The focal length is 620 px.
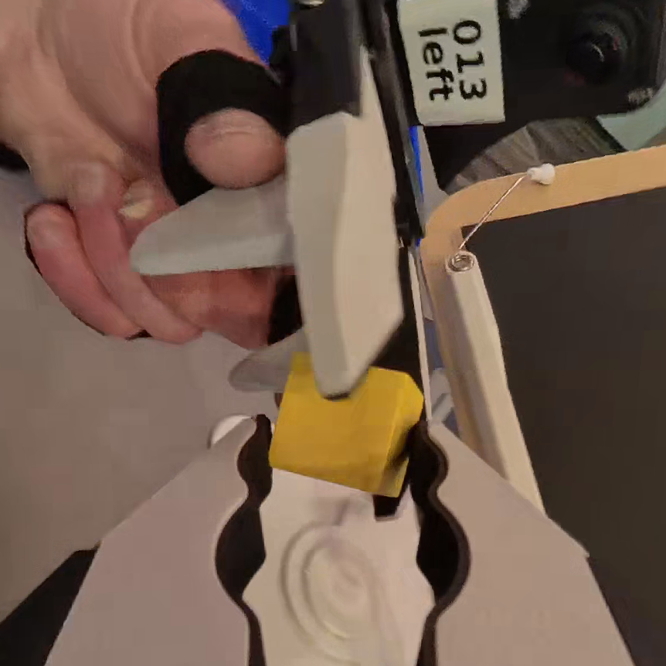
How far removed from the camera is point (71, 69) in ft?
0.678

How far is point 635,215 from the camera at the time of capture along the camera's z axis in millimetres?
320

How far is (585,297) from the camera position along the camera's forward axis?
292 mm

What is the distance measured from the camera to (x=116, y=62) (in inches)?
7.76

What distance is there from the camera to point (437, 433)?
124mm

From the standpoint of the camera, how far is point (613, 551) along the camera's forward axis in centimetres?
21.5

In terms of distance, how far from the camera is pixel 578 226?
1.052 feet
